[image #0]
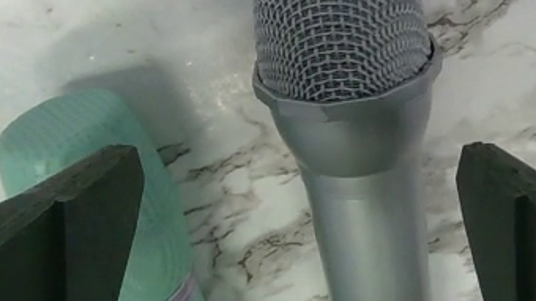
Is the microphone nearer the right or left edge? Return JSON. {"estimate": "right"}
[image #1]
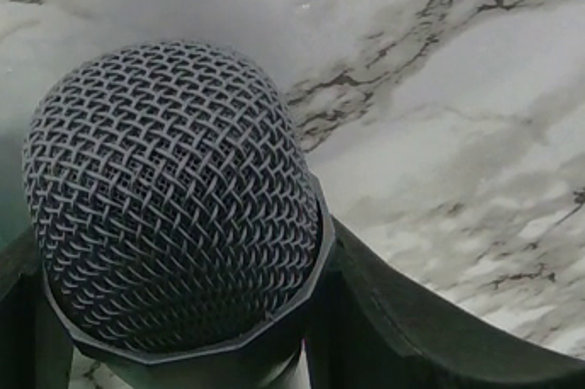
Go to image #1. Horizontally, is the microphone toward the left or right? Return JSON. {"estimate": "left"}
